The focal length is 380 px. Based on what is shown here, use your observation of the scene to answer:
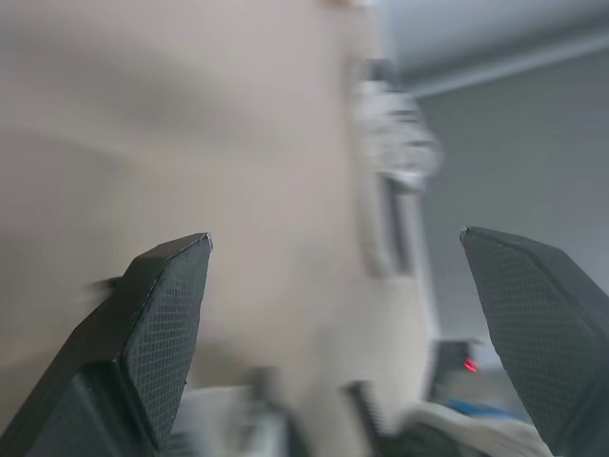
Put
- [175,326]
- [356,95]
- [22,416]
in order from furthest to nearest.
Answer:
[356,95]
[175,326]
[22,416]

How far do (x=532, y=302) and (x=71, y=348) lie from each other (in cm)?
8.1

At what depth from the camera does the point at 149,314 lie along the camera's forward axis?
6.4 centimetres

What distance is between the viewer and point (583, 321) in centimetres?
6.0

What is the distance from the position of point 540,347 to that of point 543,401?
0.010 metres

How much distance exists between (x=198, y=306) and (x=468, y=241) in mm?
73

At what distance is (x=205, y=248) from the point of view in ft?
0.327

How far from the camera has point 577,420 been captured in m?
0.062

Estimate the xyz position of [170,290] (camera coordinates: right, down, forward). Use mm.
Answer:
(-26, 12, 73)

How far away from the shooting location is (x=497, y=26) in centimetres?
91.1

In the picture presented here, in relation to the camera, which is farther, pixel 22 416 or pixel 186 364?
pixel 186 364

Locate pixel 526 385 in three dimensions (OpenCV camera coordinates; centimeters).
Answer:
(4.5, 3.2, 7.5)

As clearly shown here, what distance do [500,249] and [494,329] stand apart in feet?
0.065

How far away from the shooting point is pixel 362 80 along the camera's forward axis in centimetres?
40.6

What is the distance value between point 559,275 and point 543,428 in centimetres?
2.9

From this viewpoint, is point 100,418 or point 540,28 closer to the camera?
point 100,418

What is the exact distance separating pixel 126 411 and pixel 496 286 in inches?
3.12

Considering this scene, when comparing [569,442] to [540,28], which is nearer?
[569,442]

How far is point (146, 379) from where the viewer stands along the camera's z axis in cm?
6.2

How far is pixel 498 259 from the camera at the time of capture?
0.276ft

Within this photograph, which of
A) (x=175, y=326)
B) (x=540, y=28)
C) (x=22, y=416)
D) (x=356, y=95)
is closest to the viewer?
(x=22, y=416)

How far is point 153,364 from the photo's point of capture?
6.5cm

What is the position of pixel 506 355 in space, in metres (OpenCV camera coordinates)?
(0.045, 0.028, 0.082)
